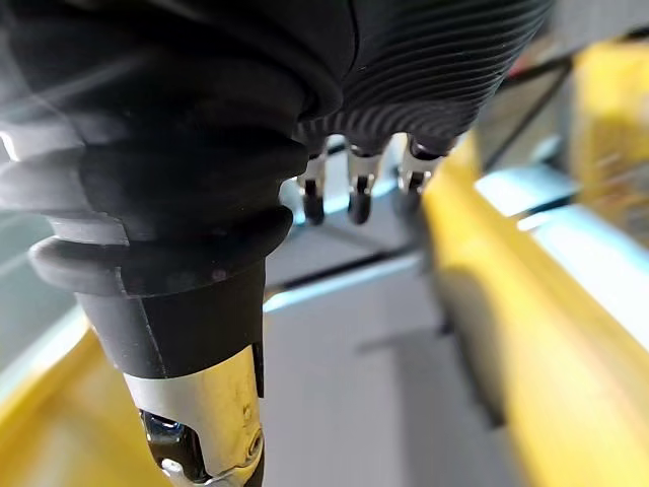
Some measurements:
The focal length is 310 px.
> How far is point [412, 180] from where the picture was taken? [centimetres] Format: JSON
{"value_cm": 15.4}
> Give the 3D distance separating point [442, 121] and point [412, 180]. [centimetres] Format: JSON
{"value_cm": 5.8}
> what is distance of point [442, 121] to the camera
[centimetres] Format: JSON
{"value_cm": 9.6}
> Find the depth of point [204, 358]. [centimetres] Format: JSON
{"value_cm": 7.4}
> When you look at this picture and think about how far things are from the camera, which would you say is nearer, point [82, 136] or point [257, 304]? Format: JSON
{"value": "point [82, 136]"}
> What distance is there between point [257, 304] and point [204, 358]? [centimetres] Format: JSON
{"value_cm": 1.8}
> Compute the depth of point [514, 41] in camera coordinates. [centimetres] Format: JSON
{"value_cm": 7.3}
> How far does point [228, 373] lie from the point of view of this shot? [centimetres] Format: JSON
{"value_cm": 8.1}
